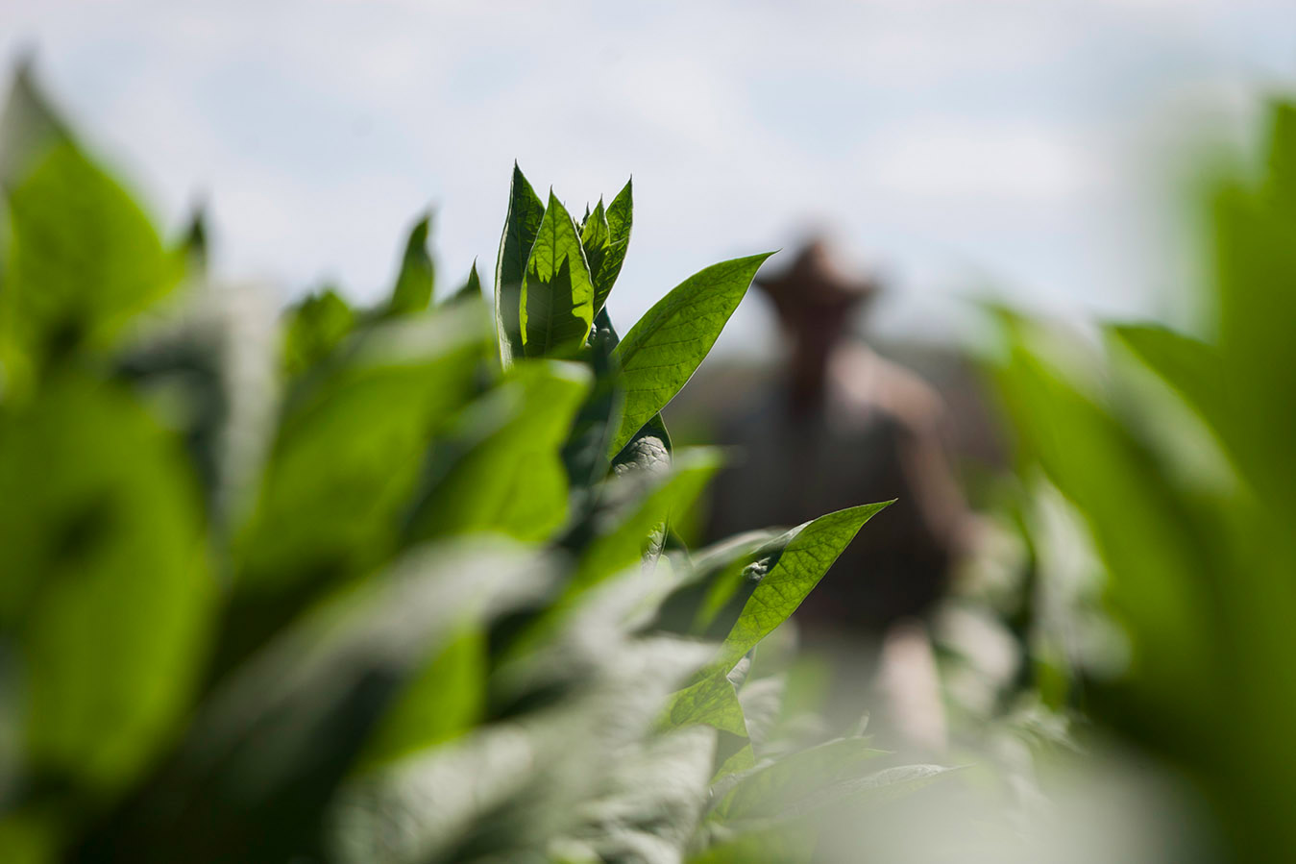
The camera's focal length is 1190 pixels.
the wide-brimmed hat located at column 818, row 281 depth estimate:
133.6 inches
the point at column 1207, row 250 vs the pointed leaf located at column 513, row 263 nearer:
the point at column 1207, row 250
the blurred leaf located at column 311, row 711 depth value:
28.6 inches
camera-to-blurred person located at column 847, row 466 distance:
123.9 inches
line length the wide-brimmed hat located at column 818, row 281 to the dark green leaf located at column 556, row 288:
98.4 inches
